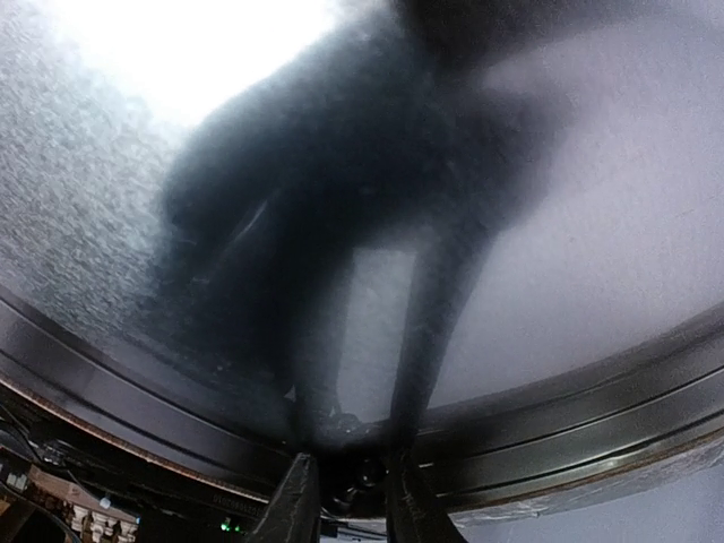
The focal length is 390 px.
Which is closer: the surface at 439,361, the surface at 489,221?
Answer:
The surface at 489,221.
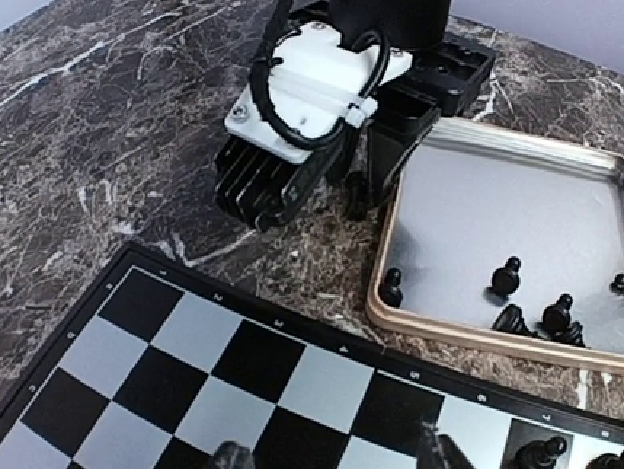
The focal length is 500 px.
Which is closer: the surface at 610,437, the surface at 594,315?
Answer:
The surface at 610,437.
